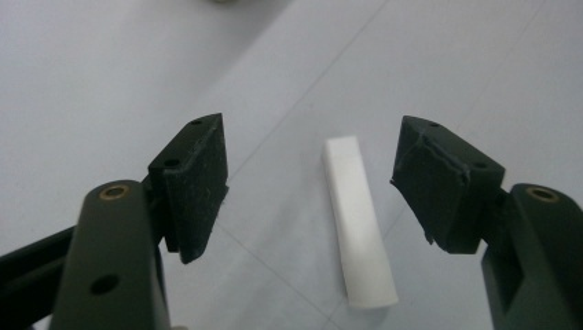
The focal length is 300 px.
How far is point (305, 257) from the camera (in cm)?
16.8
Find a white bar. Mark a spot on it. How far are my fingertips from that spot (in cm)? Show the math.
Where the fingertips would meet: at (304, 152), depth ≈ 10.8 cm
White bar: at (371, 292), depth ≈ 14.5 cm
Forward = object depth - fingertip depth = 14.5 - 10.8 = 3.7 cm
Right of the fingertips ≈ 3.4 cm
Down from the fingertips ≈ 6.6 cm
Straight-line distance = sqrt(forward^2 + right^2 + down^2) = sqrt(3.7^2 + 3.4^2 + 6.6^2) = 8.3 cm
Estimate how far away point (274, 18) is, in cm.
21.5
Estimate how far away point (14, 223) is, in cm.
17.3
